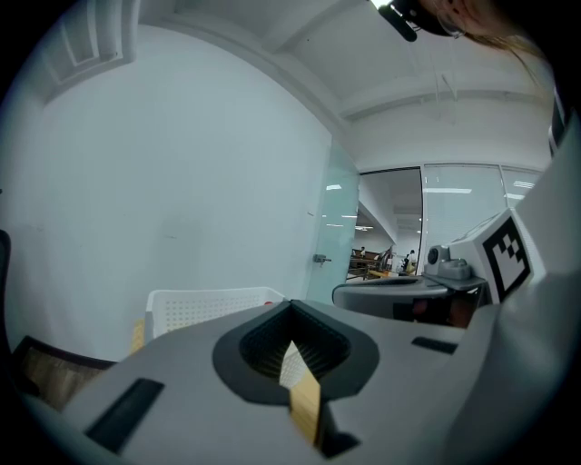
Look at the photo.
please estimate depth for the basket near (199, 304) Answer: Roughly 0.293 metres from the viewpoint.
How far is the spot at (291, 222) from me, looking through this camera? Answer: About 1.151 metres.
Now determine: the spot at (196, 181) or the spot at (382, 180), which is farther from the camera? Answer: the spot at (382, 180)
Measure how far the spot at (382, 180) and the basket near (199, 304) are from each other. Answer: I get 3.403 metres.
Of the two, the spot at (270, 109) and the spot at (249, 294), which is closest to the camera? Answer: The spot at (249, 294) is closest.
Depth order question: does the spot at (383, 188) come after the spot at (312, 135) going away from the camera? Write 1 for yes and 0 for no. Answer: 1
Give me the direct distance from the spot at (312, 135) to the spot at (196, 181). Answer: Roughly 1.190 metres.
